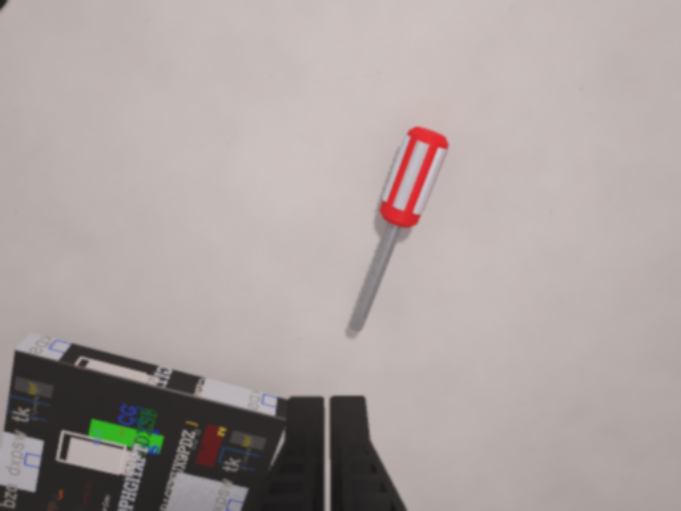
Q: Give the depth of the box seen at (129, 434) relative to the camera.
A: Approximately 33.1 centimeters.
Q: Can you tell how far the screwdriver seen at (403, 204) is from the camera?
A: About 27.6 centimeters.
Q: How much distance separates the camera from the point at (120, 395)?
A: Somewhere near 32.0 centimeters.
